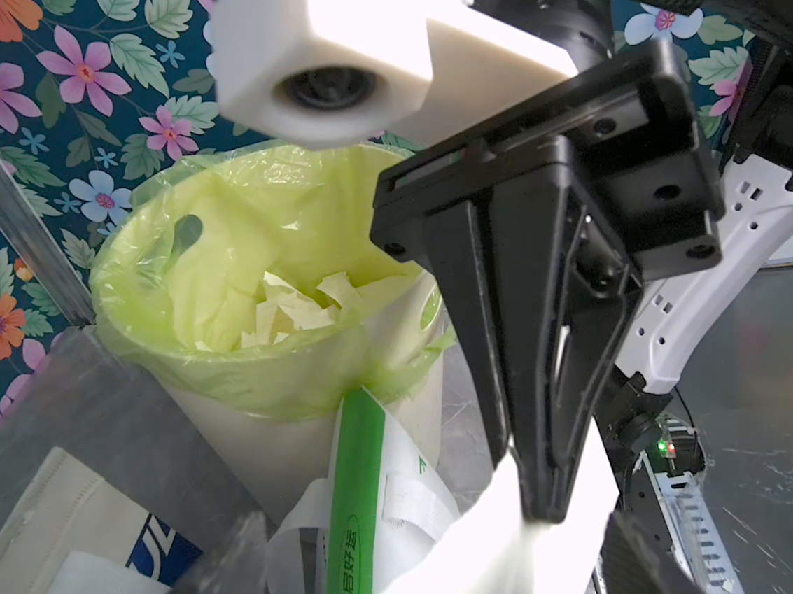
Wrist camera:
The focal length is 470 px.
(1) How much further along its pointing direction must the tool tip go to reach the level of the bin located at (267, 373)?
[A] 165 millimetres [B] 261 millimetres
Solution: A
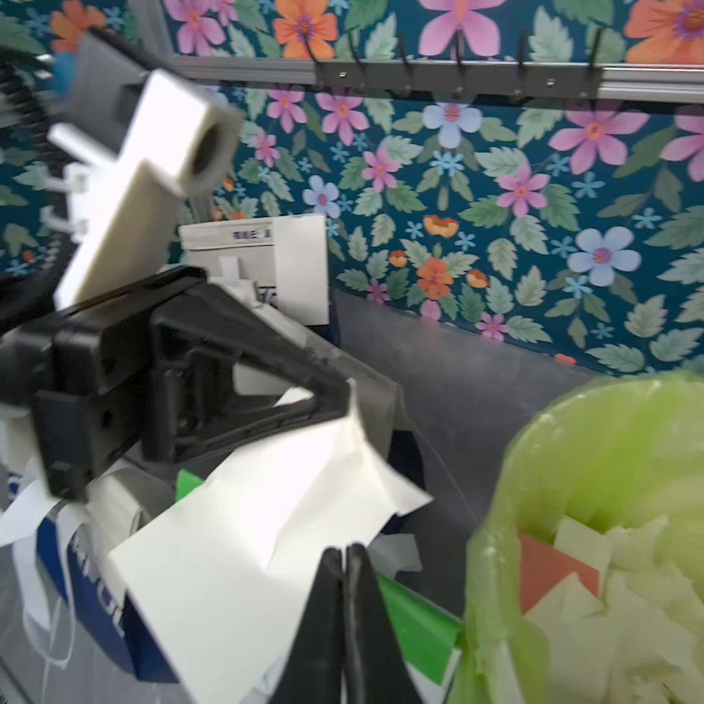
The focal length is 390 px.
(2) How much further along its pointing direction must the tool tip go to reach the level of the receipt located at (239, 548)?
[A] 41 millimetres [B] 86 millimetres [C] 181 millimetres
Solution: A
